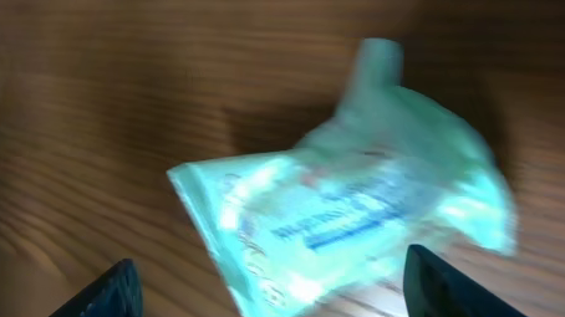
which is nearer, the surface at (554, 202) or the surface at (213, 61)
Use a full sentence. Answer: Of the two, the surface at (554, 202) and the surface at (213, 61), the one nearest the camera is the surface at (554, 202).
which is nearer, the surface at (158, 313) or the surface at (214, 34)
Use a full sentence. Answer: Of the two, the surface at (158, 313) and the surface at (214, 34), the one nearest the camera is the surface at (214, 34).
